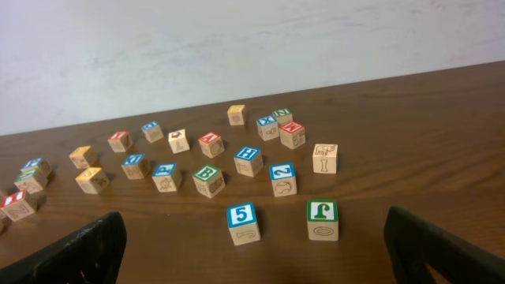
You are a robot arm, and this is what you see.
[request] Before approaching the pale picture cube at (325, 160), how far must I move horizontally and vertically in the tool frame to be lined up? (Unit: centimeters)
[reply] 9.8 cm to the right and 9.4 cm down.
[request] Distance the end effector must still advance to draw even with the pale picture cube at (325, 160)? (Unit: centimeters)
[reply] 22.8 cm.
